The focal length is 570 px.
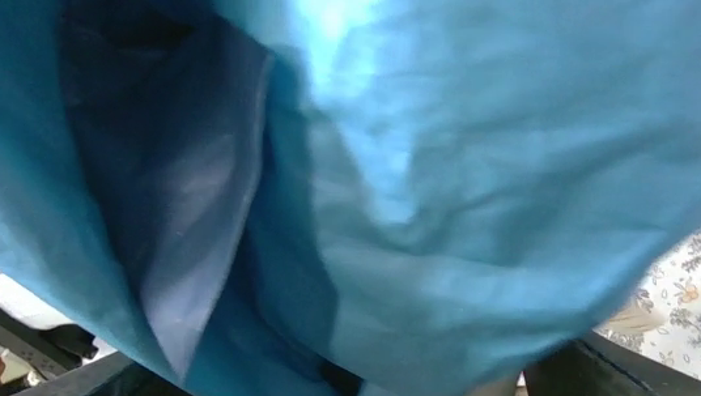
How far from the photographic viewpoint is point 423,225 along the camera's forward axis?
0.07 metres

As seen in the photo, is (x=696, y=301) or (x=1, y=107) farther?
(x=696, y=301)

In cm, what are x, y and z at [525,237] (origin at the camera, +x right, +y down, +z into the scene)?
(2.2, 0.5, 7.0)

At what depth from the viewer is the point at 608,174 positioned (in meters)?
0.06

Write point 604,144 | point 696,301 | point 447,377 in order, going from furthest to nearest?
1. point 696,301
2. point 447,377
3. point 604,144

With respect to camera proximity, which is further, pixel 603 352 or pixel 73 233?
pixel 603 352

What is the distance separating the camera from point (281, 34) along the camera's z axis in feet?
0.21

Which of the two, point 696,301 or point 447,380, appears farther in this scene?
point 696,301

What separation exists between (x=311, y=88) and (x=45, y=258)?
0.131ft

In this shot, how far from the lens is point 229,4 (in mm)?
70

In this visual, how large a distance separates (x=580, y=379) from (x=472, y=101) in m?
0.06

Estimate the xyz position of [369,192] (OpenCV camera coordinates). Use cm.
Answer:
(0.2, -0.1, 7.1)

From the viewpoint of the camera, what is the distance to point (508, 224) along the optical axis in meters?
0.07

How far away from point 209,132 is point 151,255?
0.064 feet

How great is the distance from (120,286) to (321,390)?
45 mm

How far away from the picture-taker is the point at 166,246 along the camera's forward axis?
0.08 metres

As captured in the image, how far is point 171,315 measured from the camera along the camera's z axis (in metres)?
0.08

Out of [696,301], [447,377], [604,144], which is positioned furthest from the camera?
[696,301]

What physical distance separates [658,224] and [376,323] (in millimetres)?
41

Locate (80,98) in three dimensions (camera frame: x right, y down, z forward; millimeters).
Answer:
(-38, -14, 83)

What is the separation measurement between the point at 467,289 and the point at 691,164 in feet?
0.10

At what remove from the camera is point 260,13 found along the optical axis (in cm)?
6.7

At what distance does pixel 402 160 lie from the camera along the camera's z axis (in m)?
0.07
